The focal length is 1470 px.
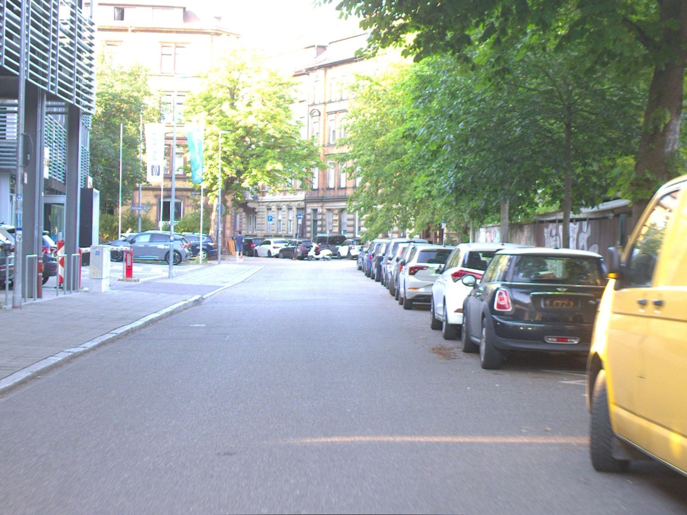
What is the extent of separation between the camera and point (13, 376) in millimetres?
14613

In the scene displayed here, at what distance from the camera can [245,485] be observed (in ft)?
29.1

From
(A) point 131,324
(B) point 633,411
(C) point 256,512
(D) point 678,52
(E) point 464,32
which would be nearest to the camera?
(C) point 256,512

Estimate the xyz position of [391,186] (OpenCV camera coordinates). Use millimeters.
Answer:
(2298, -3335, 70065)

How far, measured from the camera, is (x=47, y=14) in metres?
30.6

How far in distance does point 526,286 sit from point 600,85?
1520 centimetres

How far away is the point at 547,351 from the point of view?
55.4ft

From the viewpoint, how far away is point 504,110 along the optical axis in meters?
32.1

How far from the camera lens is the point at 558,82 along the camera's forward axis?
31.8 meters

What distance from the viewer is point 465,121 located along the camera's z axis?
111 ft

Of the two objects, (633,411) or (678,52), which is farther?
(678,52)

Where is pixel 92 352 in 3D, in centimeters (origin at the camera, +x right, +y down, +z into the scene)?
(-309, 117, 1813)

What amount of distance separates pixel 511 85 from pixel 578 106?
10.1 feet

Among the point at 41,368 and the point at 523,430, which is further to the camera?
the point at 41,368

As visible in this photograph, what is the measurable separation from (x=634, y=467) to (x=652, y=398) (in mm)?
1140

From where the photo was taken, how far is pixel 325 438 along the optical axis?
10.8 m

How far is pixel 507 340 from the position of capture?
16617 millimetres

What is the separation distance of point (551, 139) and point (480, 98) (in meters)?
2.14

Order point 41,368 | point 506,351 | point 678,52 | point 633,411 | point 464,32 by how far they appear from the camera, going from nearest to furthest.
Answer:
point 633,411 < point 41,368 < point 506,351 < point 678,52 < point 464,32

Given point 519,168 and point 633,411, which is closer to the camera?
point 633,411

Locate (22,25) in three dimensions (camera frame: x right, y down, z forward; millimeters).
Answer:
(-6063, -4353, 27783)

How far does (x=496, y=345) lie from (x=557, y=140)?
17888mm

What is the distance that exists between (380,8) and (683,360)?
1920cm
